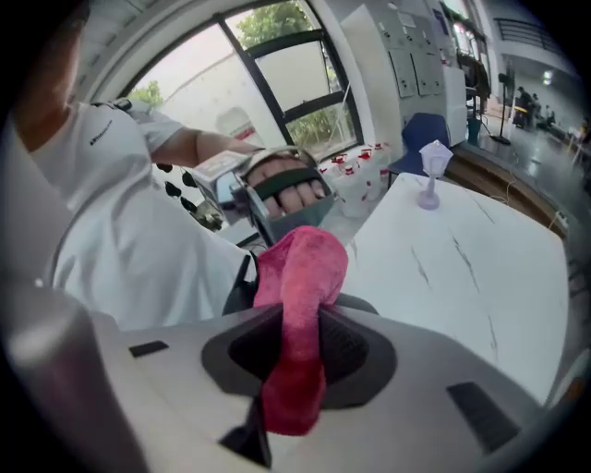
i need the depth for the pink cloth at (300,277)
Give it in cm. 9.8 centimeters.
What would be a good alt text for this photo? A fisheye view from a gripper beside a white marble-patterned table, with a person in a white shirt standing nearby.
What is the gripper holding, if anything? A pink, fuzzy cloth-like item
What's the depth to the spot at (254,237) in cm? 202.8 centimeters.
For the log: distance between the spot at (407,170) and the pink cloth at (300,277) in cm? 135.1 centimeters.
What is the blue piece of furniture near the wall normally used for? Sitting on
